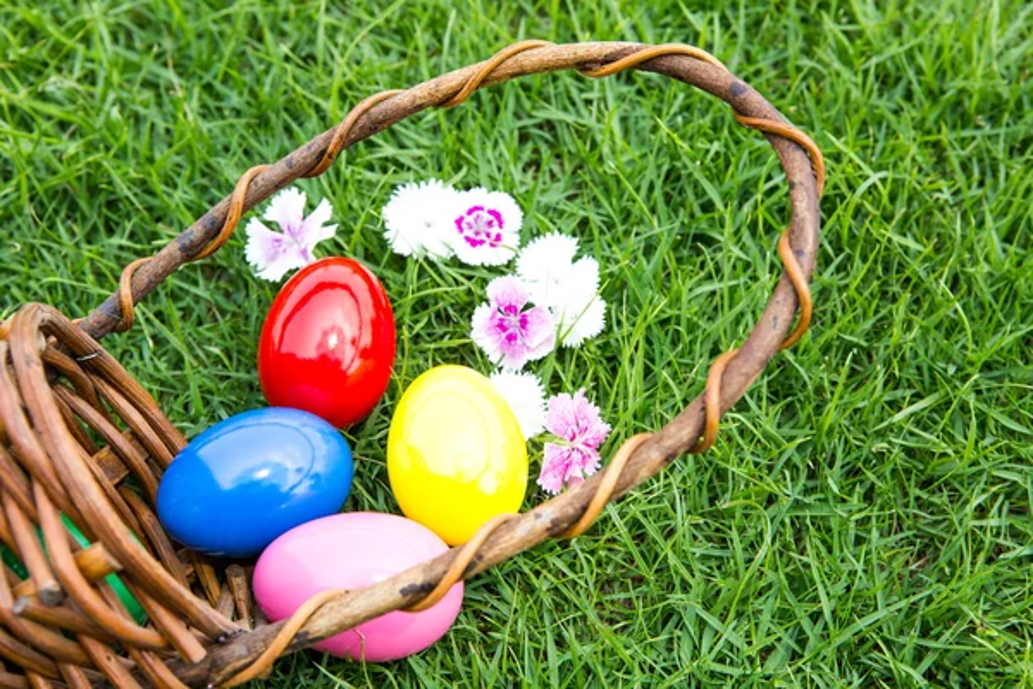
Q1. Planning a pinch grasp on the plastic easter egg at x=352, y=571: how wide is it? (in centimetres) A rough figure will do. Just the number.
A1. 4

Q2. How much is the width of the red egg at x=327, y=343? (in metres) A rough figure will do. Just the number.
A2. 0.04

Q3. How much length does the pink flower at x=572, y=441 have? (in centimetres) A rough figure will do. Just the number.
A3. 3

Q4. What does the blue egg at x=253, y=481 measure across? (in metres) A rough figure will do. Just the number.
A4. 0.04

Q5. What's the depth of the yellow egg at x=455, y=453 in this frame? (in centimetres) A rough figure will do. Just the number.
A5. 52

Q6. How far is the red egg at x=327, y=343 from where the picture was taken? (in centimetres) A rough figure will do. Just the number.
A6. 54

